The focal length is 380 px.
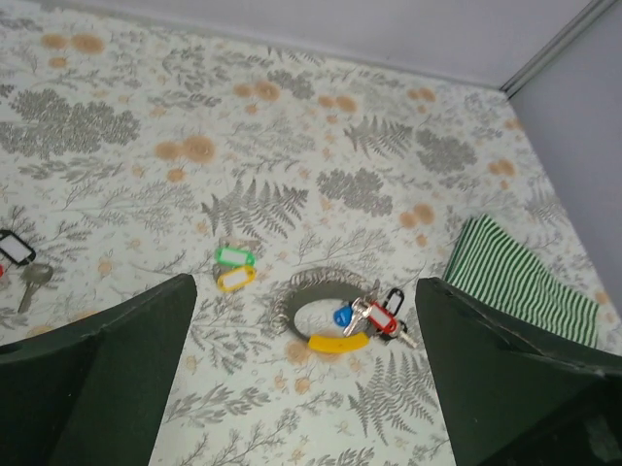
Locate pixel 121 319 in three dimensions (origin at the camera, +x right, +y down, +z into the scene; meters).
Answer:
(-0.048, 0.021, 0.095)

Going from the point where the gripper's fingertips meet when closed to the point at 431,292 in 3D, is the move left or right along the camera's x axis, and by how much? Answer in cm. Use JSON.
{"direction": "right", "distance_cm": 4.7}

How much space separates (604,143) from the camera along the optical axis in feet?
2.484

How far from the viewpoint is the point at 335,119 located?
0.645m

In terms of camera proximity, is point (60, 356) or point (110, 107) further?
point (110, 107)

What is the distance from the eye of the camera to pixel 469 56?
82.5 cm

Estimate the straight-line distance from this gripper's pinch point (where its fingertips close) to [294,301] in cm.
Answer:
32.8

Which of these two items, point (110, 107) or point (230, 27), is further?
point (230, 27)

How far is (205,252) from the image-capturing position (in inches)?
18.05

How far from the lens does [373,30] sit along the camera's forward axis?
715 millimetres

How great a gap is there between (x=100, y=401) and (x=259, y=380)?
0.356 m

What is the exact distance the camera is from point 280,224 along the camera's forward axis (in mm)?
514

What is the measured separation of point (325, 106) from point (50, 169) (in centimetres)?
41.8

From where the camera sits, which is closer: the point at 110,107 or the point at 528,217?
the point at 110,107

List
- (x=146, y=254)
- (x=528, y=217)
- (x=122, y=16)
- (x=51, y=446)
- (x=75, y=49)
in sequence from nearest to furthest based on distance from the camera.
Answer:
(x=51, y=446), (x=146, y=254), (x=75, y=49), (x=122, y=16), (x=528, y=217)

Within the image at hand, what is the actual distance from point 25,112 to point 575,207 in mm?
976

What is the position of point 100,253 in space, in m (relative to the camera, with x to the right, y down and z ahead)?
(-0.234, 0.017, 0.413)

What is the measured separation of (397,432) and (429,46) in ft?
2.376

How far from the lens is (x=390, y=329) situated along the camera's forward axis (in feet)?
1.600

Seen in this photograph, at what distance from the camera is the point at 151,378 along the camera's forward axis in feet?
0.361

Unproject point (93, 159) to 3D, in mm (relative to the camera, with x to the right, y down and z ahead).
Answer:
(-268, -96, 457)

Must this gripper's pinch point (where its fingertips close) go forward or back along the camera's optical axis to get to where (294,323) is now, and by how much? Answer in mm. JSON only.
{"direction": "forward", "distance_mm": 307}

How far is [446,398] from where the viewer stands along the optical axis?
0.120 m

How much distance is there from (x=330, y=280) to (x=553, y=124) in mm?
698

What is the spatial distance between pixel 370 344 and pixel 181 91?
446 mm

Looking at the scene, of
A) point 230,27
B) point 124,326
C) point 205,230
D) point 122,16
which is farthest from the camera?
point 230,27

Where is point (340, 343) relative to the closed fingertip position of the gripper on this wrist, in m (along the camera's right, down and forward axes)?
(0.037, 0.109, 0.308)
